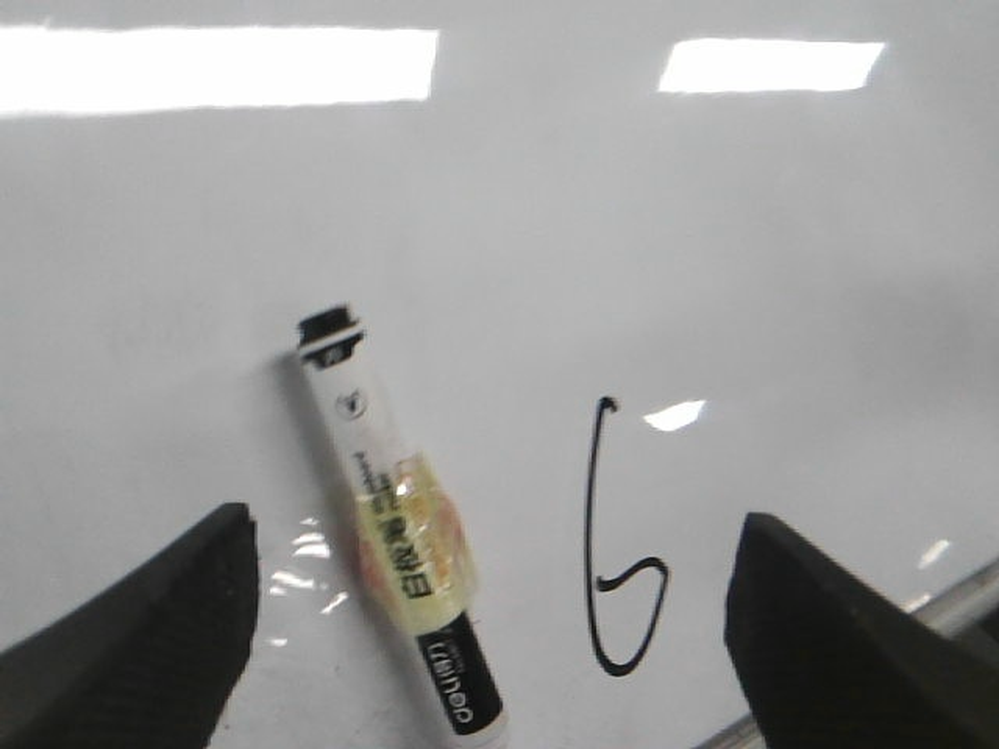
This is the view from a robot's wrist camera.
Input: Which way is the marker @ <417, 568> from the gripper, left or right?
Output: left
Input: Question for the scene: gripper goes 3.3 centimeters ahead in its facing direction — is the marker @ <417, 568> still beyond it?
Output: yes
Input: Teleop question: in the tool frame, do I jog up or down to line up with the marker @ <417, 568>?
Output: down
